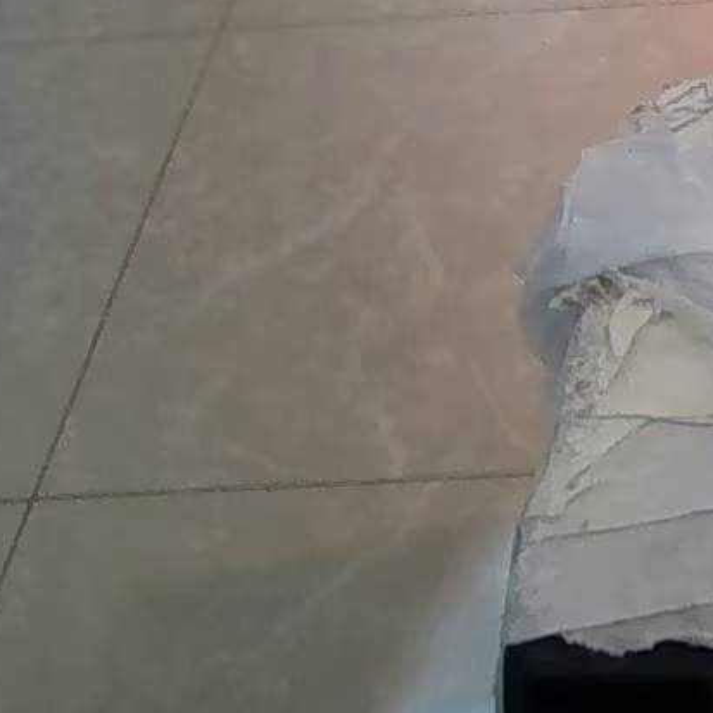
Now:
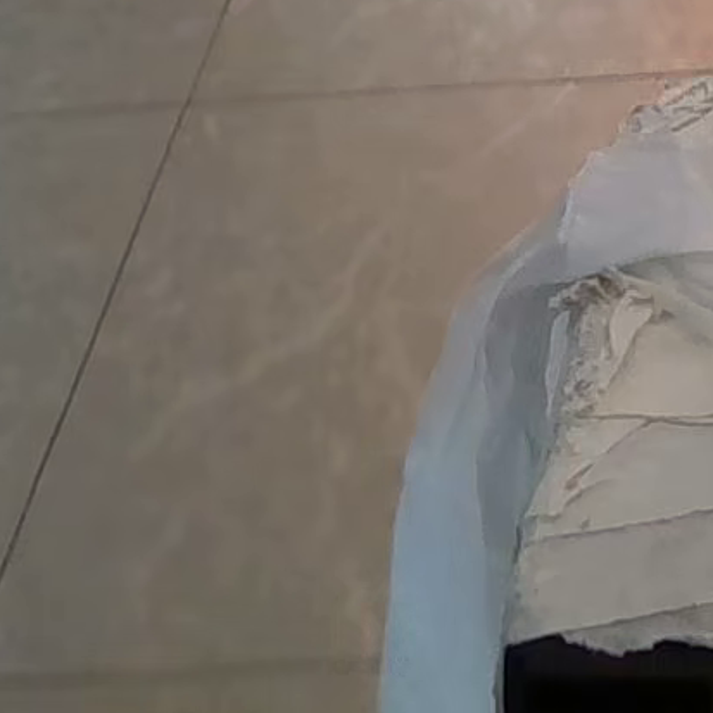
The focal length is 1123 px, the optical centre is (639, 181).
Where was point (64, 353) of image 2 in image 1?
[115, 237]
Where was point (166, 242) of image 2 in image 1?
[204, 146]
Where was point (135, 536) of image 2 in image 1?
[185, 383]
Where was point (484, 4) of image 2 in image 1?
out of view
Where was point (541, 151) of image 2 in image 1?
[545, 67]
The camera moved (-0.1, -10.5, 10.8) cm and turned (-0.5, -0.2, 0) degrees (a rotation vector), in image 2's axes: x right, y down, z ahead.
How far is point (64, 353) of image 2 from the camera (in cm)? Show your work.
Match in image 1: (115, 237)
Lens distortion: small
Without the rotation = (115, 237) rotated by (0.5, 0.2, 0) degrees = (120, 227)
Disparity in y = 227 - 353 = -126 px
Pixels from centre = 227 - 181 = 46 px
Depth = (focal length · move down - pixels from centre · move ahead) / disparity = (1123 · (-10.5) - 46 · 10.8) / (-126) = (-11791.5 - 496.8) / (-126) = -12288.3 / (-126) = 97.5 cm
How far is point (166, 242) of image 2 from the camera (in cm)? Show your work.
Match in image 1: (204, 146)
Lens distortion: small
Without the rotation = (204, 146) rotated by (0.5, 0.2, 0) degrees = (208, 136)
Disparity in y = 136 - 242 = -106 px
Pixels from centre = 136 - 181 = -45 px
Depth = (focal length · move down - pixels from centre · move ahead) / disparity = (1123 · (-10.5) - (-45) · 10.8) / (-106) = (-11791.5 - (-486)) / (-106) = -11305.5 / (-106) = 106.7 cm
